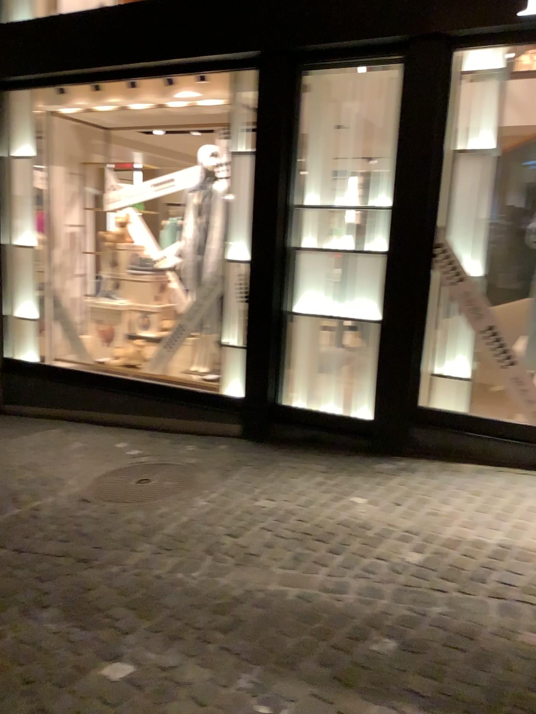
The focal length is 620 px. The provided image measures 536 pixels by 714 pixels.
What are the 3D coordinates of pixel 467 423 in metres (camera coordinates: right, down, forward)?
(1.31, 0.44, 4.03)

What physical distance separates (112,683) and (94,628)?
343 mm

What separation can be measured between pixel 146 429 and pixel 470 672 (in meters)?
3.38

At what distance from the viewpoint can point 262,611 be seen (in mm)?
2418

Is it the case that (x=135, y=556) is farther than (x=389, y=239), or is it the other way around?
(x=389, y=239)

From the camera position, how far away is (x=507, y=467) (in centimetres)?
385

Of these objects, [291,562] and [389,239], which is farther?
[389,239]

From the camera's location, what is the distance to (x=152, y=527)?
3.23m

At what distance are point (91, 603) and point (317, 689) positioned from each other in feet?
3.34

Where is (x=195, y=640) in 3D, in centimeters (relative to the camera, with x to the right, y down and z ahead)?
(-26, 102, 222)

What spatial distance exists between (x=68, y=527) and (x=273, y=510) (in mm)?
1096

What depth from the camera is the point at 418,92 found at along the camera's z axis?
3.80 metres

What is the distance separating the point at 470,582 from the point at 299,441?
198 centimetres

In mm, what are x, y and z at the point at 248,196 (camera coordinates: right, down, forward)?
(-143, -1147, 4365)

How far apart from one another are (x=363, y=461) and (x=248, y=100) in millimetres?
2600

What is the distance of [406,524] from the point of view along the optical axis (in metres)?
3.13

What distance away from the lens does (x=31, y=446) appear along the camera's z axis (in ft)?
15.3

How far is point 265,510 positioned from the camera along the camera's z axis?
11.1 ft

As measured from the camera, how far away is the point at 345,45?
3836mm

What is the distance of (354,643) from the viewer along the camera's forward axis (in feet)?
7.22
